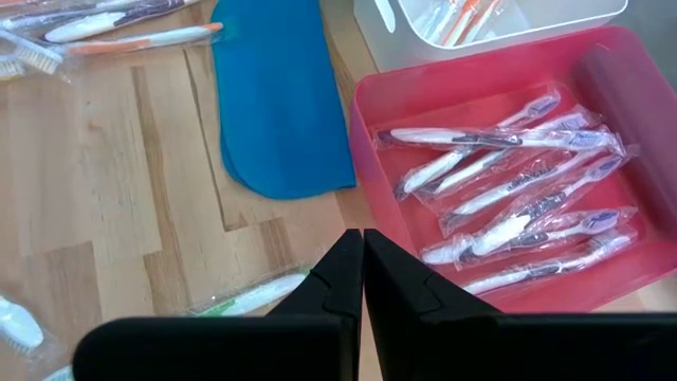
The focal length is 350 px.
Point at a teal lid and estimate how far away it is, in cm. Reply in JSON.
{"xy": [274, 116], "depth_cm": 28.2}
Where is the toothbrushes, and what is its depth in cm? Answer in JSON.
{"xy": [506, 192], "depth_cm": 28.0}
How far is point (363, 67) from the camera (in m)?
0.313
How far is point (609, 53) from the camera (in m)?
0.294
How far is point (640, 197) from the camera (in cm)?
30.4
